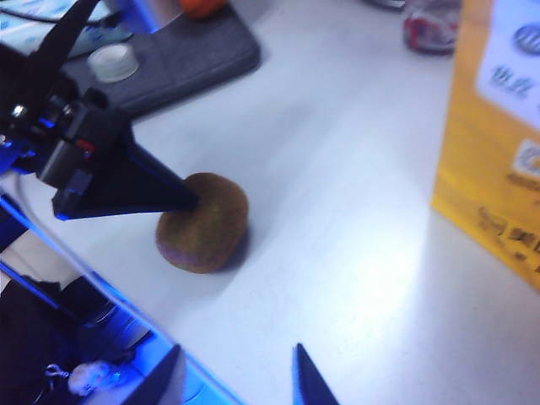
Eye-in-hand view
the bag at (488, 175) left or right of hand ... right
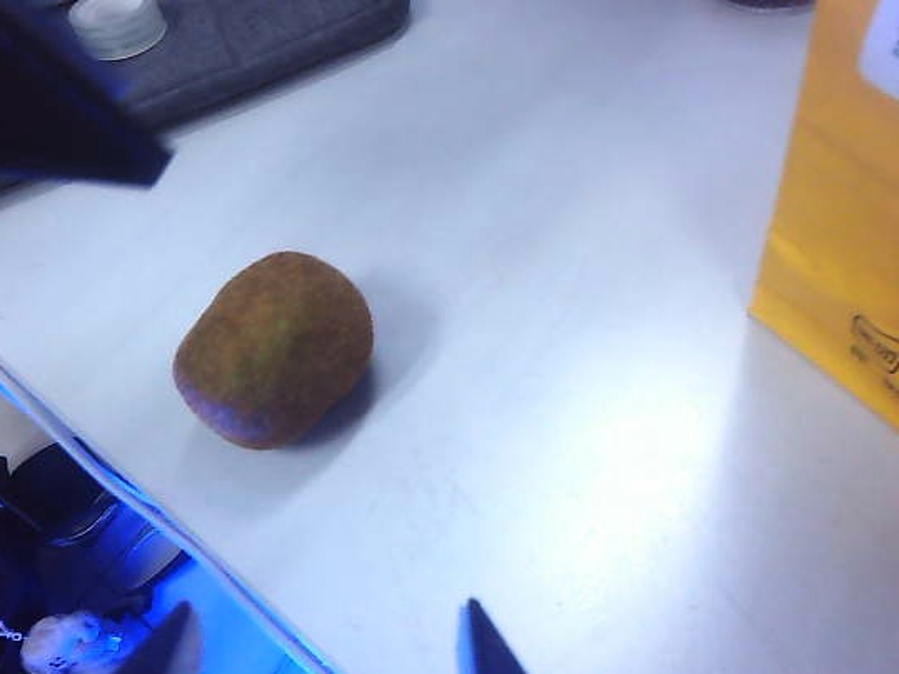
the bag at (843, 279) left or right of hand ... right
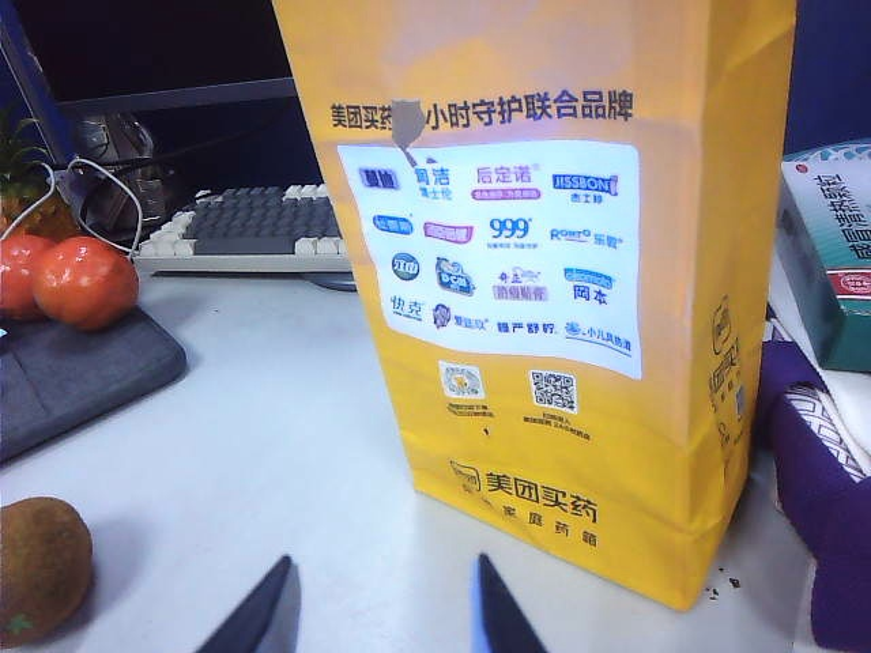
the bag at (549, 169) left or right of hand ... right
